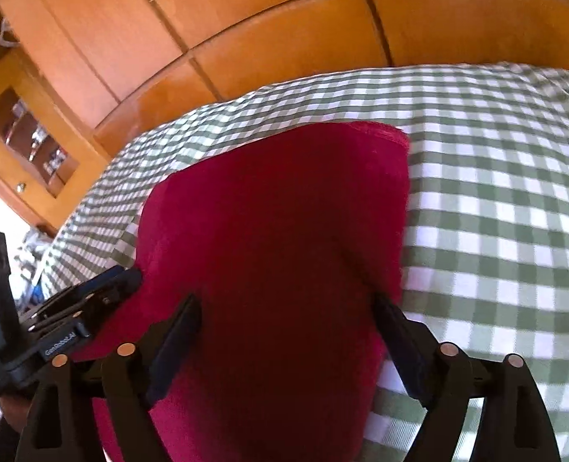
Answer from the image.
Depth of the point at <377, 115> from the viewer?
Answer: 238mm
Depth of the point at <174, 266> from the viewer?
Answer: 169mm
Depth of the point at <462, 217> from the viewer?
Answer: 137mm
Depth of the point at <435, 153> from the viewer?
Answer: 175mm
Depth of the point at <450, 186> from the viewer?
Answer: 153mm
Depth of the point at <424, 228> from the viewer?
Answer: 146mm
